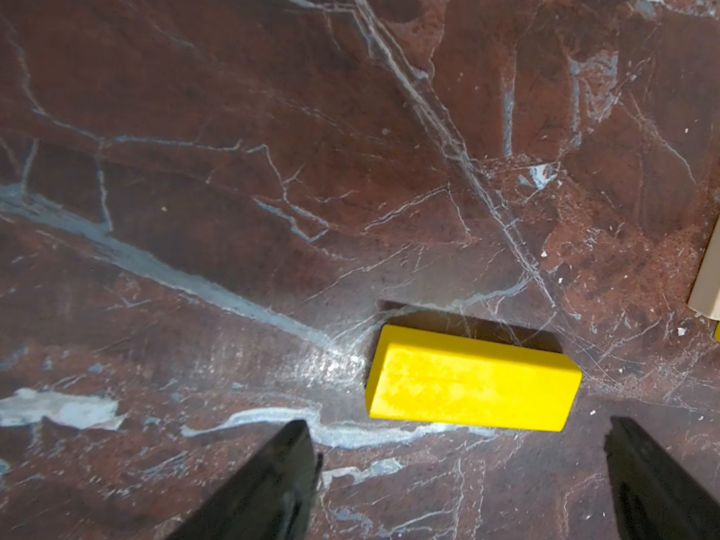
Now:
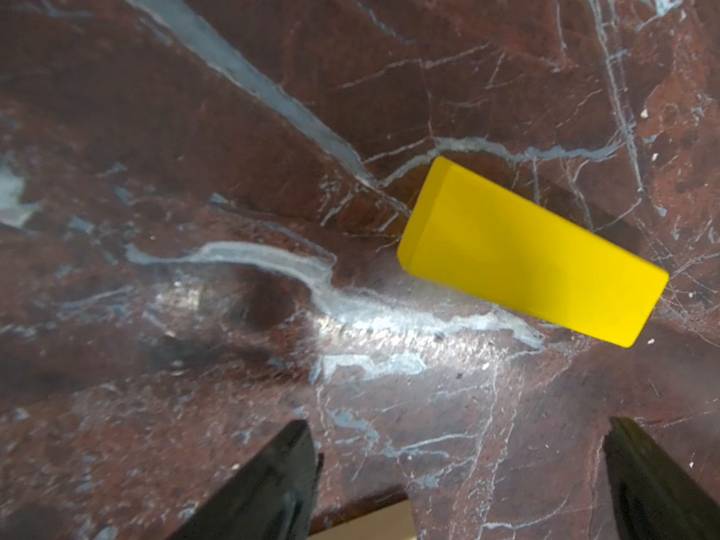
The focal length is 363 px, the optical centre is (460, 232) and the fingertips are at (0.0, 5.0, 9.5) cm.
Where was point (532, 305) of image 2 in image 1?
[474, 417]
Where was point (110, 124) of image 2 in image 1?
[166, 357]
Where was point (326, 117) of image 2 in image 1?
[302, 319]
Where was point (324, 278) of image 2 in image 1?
[315, 420]
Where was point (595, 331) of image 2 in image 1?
[529, 425]
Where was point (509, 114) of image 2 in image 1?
[434, 283]
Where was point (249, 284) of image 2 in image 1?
[263, 434]
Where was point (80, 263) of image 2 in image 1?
[153, 443]
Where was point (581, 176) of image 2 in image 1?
[501, 308]
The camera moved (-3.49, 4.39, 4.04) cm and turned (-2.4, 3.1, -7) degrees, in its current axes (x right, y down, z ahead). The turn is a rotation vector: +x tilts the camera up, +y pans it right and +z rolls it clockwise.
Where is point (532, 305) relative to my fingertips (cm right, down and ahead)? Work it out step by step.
In image 1: (474, 417)
Lens distortion: small
Without the rotation = (474, 417) rotated by (2.4, -3.1, 7) degrees = (433, 398)
Shift in x = 433 - 532 = -99 px
Pixels from centre = 433 - 460 = -27 px
Depth = (focal length × move right - pixels from centre × move ahead) / shift = (363 × (-3.49) - (-27) × 4.04) / (-99) = (-1266.87 - (-109.08)) / (-99) = -1157.79 / (-99) = 11.7 cm
Right of the camera ≈ 2.3 cm
Down from the camera ≈ 2.2 cm
From the fingertips = (right, down, depth) - fingertips = (2.3, 2.2, 11.7) - (0.0, 5.0, 9.5) = (2.3, -2.8, 2.2) cm
Between the fingers? no
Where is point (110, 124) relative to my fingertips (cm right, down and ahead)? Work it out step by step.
In image 1: (166, 357)
Lens distortion: small, but non-square pixels can throw off triangulation
Depth ≈ 7.8 cm
Right of the camera = (x - centre x) × depth / focal length = (110 - 460) × 7.8 / 363 = -7.5 cm
Down from the camera = (y - centre y) × depth / focal length = (124 - 232) × 7.8 / 363 = -2.3 cm
From the fingertips = (right, down, depth) - fingertips = (-7.5, -2.3, 7.8) - (0.0, 5.0, 9.5) = (-7.5, -7.3, -1.7) cm
Between the fingers? no
